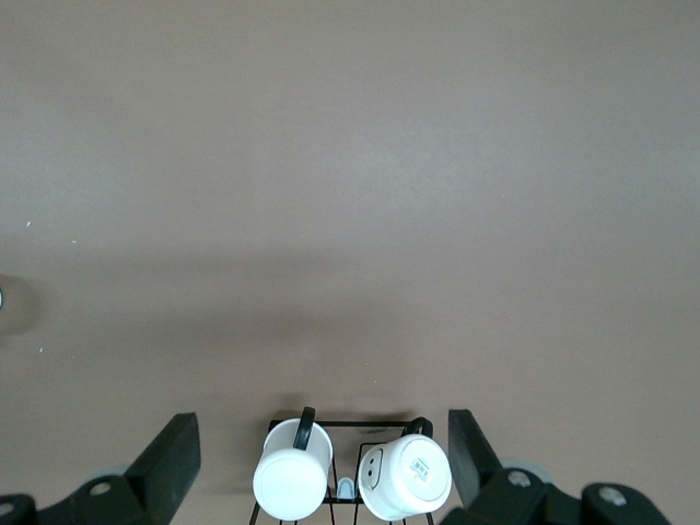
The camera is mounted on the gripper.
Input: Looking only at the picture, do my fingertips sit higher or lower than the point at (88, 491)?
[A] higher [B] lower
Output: A
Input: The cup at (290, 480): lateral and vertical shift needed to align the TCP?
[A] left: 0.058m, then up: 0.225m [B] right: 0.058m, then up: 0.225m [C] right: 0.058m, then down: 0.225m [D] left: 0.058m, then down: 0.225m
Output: D
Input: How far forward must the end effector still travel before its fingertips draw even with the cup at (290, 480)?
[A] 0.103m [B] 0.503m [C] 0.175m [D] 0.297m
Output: D
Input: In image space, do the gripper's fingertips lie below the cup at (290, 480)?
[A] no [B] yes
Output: A
